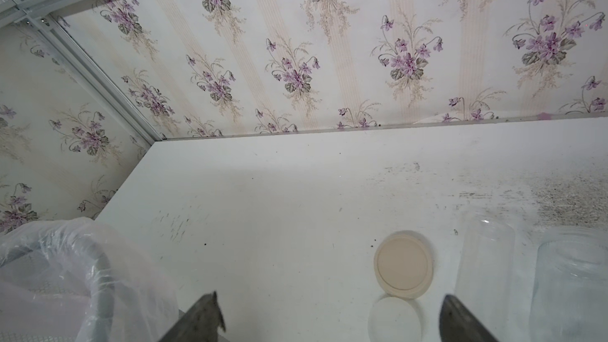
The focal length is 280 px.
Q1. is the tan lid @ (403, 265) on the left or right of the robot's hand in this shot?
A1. Right.

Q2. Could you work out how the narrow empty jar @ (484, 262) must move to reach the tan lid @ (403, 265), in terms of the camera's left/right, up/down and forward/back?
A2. Left: 10.3 cm, down: 1.2 cm, forward: 2.0 cm.

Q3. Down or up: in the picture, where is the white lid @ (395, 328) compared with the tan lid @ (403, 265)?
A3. Down.

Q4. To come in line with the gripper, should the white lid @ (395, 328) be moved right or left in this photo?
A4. Left.

